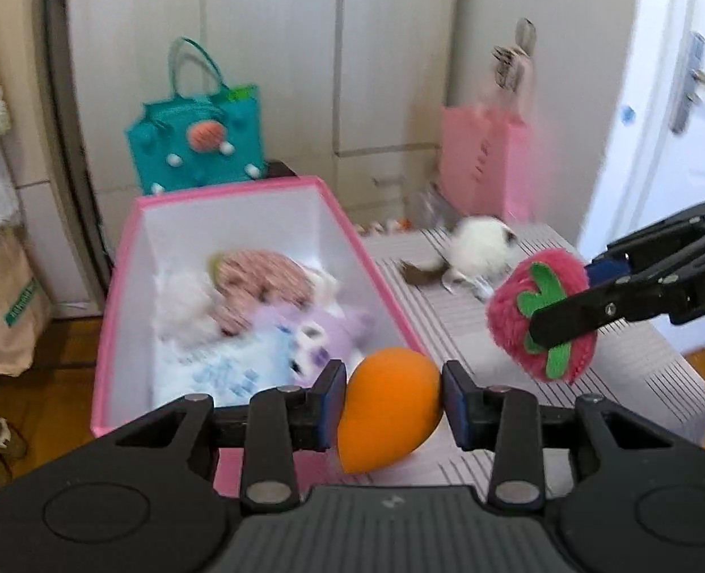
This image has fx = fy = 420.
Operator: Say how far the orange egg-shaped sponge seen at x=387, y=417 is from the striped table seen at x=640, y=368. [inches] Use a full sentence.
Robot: distance from the orange egg-shaped sponge seen at x=387, y=417 to the striped table seen at x=640, y=368 is roughly 15.1 in
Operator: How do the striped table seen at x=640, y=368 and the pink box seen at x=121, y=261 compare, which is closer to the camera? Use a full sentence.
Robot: Between the striped table seen at x=640, y=368 and the pink box seen at x=121, y=261, the lens is nearest to the pink box.
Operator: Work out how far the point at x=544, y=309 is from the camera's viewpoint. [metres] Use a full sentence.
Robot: The point at x=544, y=309 has a depth from the camera of 0.177 m.
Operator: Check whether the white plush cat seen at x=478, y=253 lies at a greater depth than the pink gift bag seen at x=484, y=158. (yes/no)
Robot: No.
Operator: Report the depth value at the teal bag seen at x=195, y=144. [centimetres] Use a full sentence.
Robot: The distance from the camera to the teal bag seen at x=195, y=144 is 82.3 cm.
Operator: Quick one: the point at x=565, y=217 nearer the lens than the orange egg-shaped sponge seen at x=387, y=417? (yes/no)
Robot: No.
